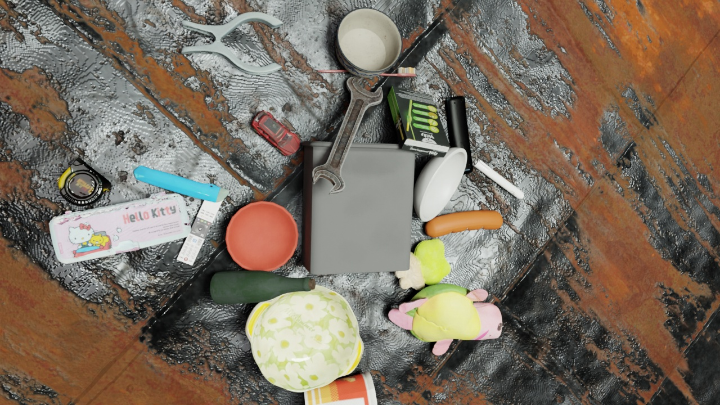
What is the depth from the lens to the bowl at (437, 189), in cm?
94.6
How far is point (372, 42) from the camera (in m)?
0.864
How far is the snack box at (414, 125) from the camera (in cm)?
90.6
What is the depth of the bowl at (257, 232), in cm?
89.0
